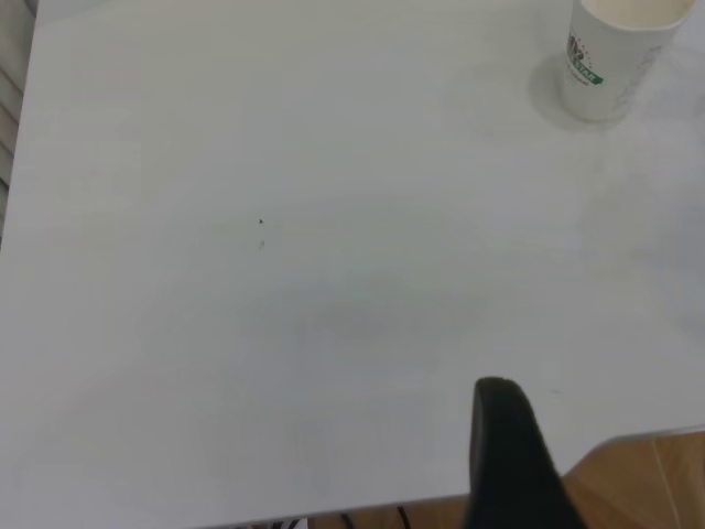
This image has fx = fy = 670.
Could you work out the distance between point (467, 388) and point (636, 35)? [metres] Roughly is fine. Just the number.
0.27
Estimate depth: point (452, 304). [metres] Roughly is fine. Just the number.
0.51
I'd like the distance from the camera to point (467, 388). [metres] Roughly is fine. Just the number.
0.48
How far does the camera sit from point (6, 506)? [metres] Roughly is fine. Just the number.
0.47
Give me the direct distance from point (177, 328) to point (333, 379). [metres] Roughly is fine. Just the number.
0.13
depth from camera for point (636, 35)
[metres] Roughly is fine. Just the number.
0.47
